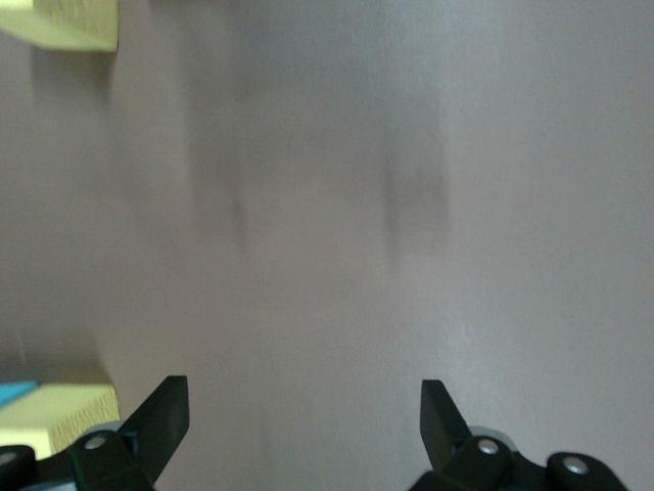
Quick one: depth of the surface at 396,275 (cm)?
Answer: ~24.8 centimetres
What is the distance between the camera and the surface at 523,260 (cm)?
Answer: ~23.3 centimetres
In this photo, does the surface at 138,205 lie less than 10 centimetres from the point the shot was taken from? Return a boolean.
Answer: false
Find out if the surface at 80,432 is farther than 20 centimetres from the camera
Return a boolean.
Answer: true
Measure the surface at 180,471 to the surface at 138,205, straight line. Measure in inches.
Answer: ~7.8 inches
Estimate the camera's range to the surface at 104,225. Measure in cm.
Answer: ~28.0 centimetres
